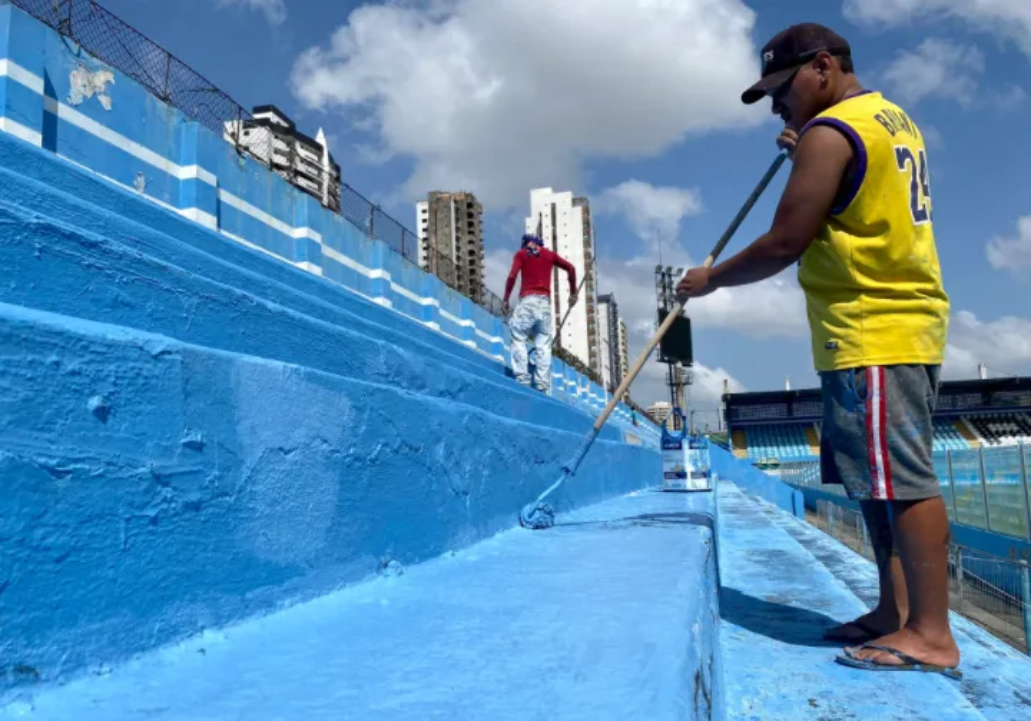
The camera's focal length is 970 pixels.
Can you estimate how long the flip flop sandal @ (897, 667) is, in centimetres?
27 cm.
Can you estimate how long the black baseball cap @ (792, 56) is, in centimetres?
26 cm.
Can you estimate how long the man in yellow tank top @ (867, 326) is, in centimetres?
144 cm.
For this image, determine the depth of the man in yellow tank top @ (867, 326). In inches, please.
84 in.
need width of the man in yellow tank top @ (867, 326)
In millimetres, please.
581 mm.
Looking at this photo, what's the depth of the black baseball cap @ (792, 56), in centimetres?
230 cm.
